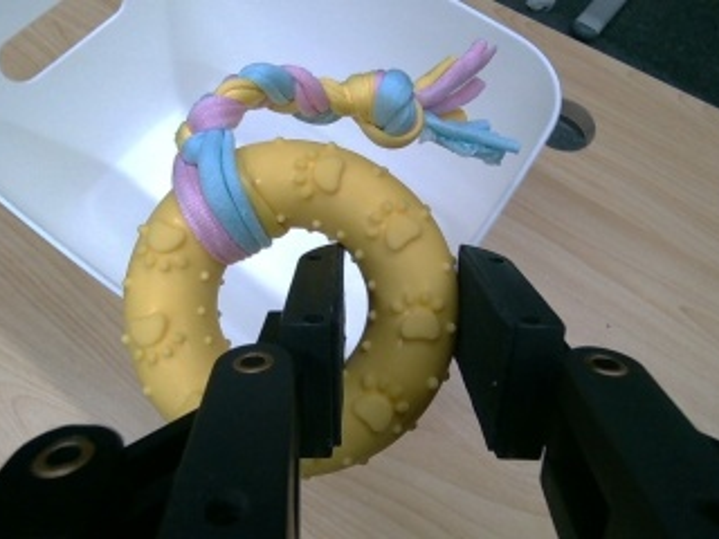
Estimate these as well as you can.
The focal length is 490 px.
Query: What margin of depth does the spot at pixel x=558, y=171 have over the spot at pixel x=320, y=189? (Unit: mm) Just the number.
Result: 261
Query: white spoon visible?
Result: Nope
Query: Looking at this photo, what's the depth of the spot at pixel x=308, y=513? (Unit: mm) Just the number.
Result: 270
Query: Find the white bin and give the pixel.
Result: x=88, y=135
